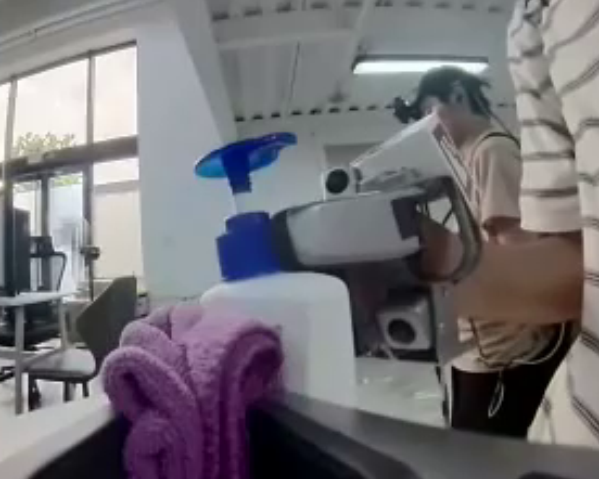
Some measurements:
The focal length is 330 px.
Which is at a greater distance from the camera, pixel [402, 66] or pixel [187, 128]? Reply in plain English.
Pixel [187, 128] is further away.
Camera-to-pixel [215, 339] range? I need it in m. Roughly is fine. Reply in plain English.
Approximately 0.1 metres.
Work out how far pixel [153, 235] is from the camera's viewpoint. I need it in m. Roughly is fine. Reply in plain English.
Its depth is about 3.8 metres.
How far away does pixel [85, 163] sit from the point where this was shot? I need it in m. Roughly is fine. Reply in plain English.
Around 4.0 metres.
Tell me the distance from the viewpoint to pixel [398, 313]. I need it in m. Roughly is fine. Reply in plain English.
0.2 metres from the camera.
